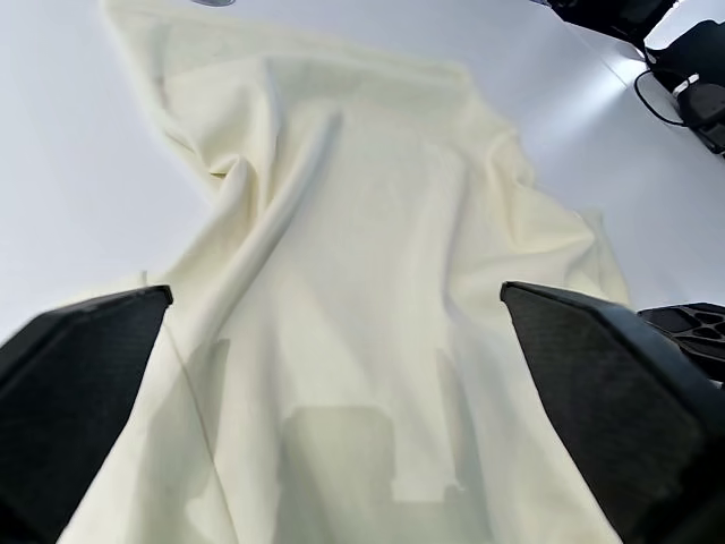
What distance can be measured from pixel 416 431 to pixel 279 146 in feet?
0.617

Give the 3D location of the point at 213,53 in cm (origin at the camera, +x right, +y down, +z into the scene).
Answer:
(-10.7, -16.8, 24.6)

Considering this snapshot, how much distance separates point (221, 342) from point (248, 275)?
0.120 ft

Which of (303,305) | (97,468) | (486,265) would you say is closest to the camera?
(97,468)

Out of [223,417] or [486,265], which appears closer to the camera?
[223,417]

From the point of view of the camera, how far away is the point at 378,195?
0.784 feet

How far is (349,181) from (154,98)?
4.97 inches

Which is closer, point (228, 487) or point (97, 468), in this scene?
point (97, 468)

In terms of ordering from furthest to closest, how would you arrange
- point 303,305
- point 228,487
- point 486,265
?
point 486,265 → point 303,305 → point 228,487

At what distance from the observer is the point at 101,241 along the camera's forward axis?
0.156m

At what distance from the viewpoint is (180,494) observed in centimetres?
12.0

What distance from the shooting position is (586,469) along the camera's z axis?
0.067 m

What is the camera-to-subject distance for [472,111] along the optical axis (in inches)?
13.65

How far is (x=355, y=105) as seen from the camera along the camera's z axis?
0.923ft

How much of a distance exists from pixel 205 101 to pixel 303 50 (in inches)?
4.63

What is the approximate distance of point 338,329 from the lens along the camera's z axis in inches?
6.84

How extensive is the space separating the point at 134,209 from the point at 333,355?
12.1cm

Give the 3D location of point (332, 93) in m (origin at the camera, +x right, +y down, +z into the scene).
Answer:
(-0.024, -0.157, 0.276)

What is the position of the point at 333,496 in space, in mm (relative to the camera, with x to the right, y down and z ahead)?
(-12, 84, 138)

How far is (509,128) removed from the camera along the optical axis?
35.3 cm

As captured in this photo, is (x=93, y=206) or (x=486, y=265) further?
(x=486, y=265)

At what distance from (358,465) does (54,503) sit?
10.8cm

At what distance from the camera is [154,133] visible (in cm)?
19.4
